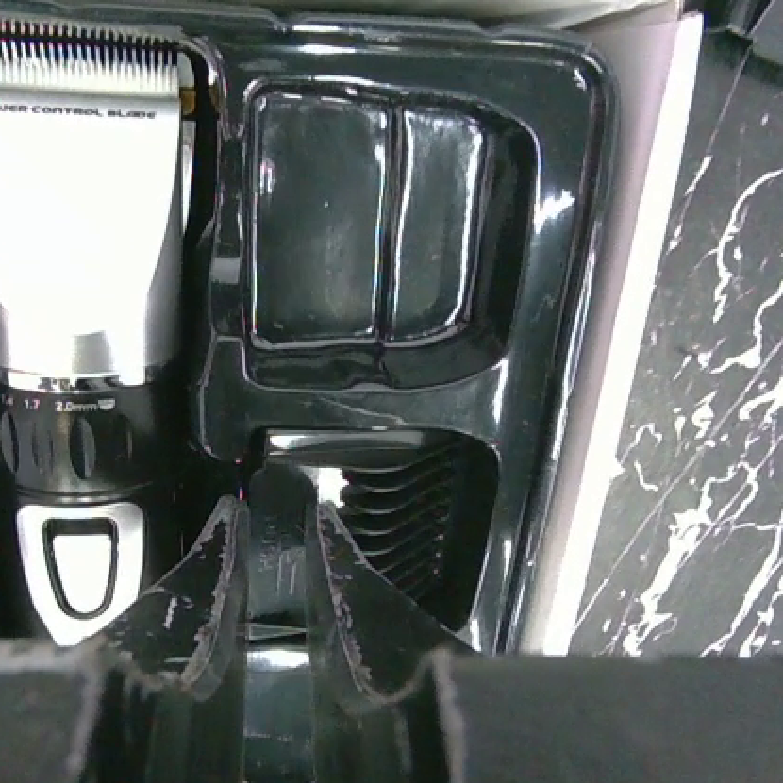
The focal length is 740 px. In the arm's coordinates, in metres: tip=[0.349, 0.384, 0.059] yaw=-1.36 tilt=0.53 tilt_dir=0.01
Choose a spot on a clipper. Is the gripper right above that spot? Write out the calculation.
Clipper: pixel (68, 121)
Going straight down, the gripper lands at: (278, 513)
Error right in the image ≈ -0.034 m
Error up in the image ≈ 0.075 m
Image right, in the arm's axes = (cos(yaw), sin(yaw)) = (cos(-1.36), sin(-1.36)) = (0.209, -0.978)
Image up, in the arm's axes = (-sin(yaw), cos(yaw)) = (0.978, 0.209)
Move = error right · image right + error up · image up = -0.034 · (0.209, -0.978) + 0.075 · (0.978, 0.209) = (0.066, 0.049) m
New position = tip + move = (0.349, 0.384) + (0.066, 0.049) = (0.415, 0.433) m
Distance to move = √(0.066² + 0.049²) = 0.082 m
Lined up (within 0.02 m)? 0.082 ≥ 0.02, so no
